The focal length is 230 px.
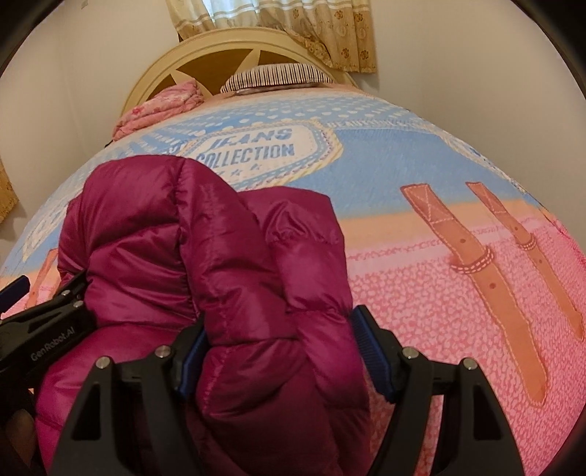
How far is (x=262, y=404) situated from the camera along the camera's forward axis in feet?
0.204

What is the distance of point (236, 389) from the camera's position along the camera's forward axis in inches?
2.51

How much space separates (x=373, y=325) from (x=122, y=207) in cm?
14.4

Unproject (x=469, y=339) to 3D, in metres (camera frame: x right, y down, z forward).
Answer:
(0.123, 0.060, 0.104)

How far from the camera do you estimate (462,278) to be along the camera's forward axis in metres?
0.140

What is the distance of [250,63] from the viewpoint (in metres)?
1.142

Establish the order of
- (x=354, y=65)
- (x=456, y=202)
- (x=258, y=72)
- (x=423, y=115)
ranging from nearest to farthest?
1. (x=456, y=202)
2. (x=258, y=72)
3. (x=354, y=65)
4. (x=423, y=115)

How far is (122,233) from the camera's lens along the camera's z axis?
103 mm

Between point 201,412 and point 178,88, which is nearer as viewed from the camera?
point 201,412

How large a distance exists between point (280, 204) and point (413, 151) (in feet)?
1.058

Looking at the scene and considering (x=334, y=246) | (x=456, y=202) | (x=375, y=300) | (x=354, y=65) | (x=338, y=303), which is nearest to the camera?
(x=338, y=303)

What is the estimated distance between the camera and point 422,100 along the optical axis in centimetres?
130.8

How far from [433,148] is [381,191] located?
0.227 m

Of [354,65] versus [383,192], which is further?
[354,65]

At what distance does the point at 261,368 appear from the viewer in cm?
7.0

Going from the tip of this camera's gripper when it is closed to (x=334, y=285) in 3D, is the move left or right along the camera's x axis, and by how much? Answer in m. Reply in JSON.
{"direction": "right", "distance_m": 0.022}

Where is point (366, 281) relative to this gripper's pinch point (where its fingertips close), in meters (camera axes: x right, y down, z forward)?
(0.058, -0.014, 0.028)

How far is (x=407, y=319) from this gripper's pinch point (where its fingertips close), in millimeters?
80

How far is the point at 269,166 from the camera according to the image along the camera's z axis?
0.308 meters

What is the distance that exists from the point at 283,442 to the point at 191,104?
1448 mm

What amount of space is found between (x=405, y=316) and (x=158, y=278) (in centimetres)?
15.3

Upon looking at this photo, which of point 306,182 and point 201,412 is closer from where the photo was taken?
point 201,412

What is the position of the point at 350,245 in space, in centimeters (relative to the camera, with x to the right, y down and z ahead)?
(5.4, -0.4, 18.5)

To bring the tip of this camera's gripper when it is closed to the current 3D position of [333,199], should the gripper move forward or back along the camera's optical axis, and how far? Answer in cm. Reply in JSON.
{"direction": "forward", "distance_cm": 10.5}

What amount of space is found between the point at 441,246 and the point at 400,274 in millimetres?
58

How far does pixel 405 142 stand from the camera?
1.128 feet

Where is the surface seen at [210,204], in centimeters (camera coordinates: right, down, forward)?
(-3.8, -2.2, 10.6)
